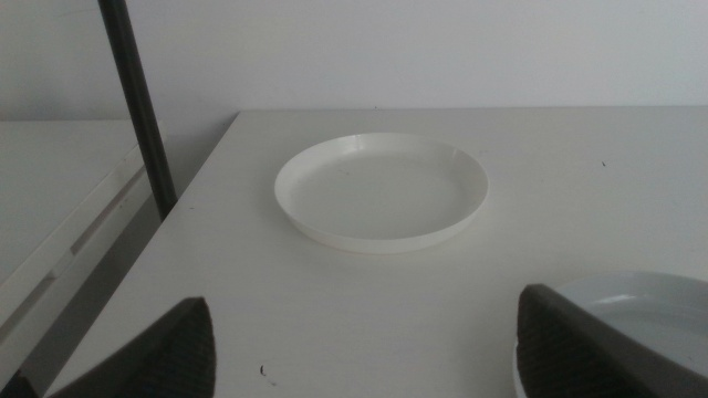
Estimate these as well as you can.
How far are you from the dark upright post? Measure from the fingertips.
A. 17.7 cm B. 37.6 cm
B
Left of the end effector or right of it, where's the grey-blue bowl at (653, 315)?
A. right B. left
A
How much farther forward along the approach axis is the white bowl at (382, 190) than the fingertips?
A. 11.8 cm B. 34.6 cm C. 16.9 cm D. 24.2 cm
B
